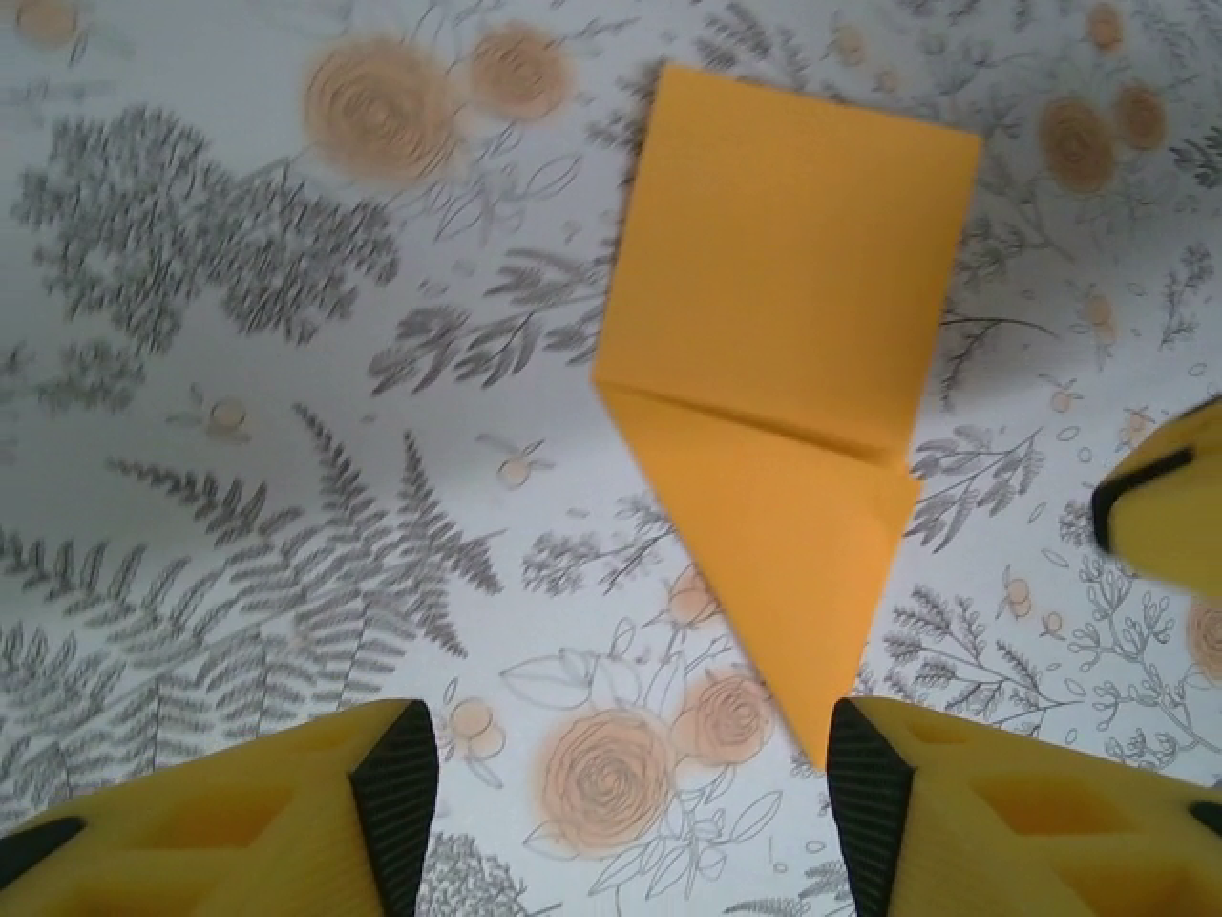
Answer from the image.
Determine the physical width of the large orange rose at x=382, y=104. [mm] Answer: 40
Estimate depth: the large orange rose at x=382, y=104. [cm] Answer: 20.2
